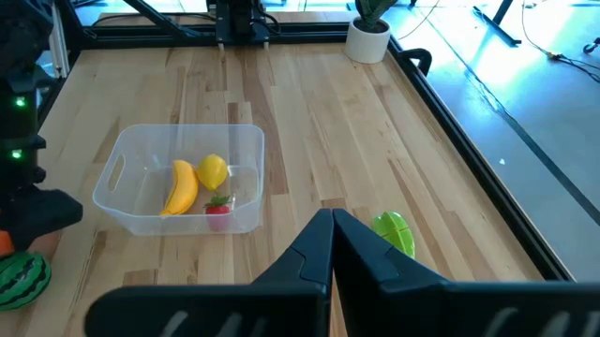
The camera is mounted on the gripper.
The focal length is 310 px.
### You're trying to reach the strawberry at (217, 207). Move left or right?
In the photo, the strawberry at (217, 207) is found to the left of the gripper.

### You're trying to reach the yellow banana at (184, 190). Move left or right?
In the photo, the yellow banana at (184, 190) is found to the left of the gripper.

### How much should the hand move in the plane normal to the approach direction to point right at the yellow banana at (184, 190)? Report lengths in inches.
The in-plane displacement from the gripper axis to the yellow banana at (184, 190) amounts to 7.0 in left and 4.7 in down.

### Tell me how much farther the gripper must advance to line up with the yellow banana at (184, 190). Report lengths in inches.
The forward offset of the yellow banana at (184, 190) from the gripper's fingertips along the gripper's pointing direction is 11.4 in.

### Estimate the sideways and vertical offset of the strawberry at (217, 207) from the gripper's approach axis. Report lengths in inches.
To center the strawberry at (217, 207) on the tool axis, the gripper moves 5.1 in left and 5.6 in down.

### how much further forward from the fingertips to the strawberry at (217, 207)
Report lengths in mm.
The axial distance from the jaws to the strawberry at (217, 207) is 284 mm.

